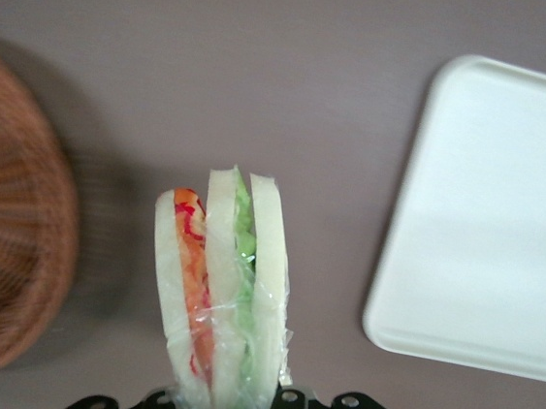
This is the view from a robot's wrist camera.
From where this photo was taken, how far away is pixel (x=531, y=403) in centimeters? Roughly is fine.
36 cm.

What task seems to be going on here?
The gripper seems to be picking up or moving a wrapped sandwich, perhaps to put it in one of the containers nearby.

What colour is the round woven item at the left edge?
It is reddish brown.

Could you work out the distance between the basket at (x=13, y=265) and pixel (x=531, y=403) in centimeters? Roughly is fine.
51 cm.

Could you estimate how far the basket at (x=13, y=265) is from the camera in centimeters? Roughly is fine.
32 cm.

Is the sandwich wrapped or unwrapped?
It is wrapped in clear plastic.

